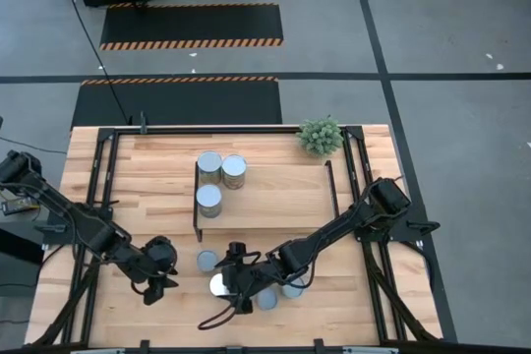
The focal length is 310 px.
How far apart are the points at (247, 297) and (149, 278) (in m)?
0.250
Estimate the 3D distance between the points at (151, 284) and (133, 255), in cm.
12.3
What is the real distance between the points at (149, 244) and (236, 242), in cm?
23.4
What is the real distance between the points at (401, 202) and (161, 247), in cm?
55.3
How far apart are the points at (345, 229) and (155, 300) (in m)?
0.456
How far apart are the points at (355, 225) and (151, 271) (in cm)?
48.5
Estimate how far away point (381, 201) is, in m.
0.683
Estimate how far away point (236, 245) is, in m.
0.828
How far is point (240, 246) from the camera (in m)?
0.836
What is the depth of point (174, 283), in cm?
81.4
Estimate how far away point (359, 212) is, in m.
0.650
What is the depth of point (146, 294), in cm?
73.7
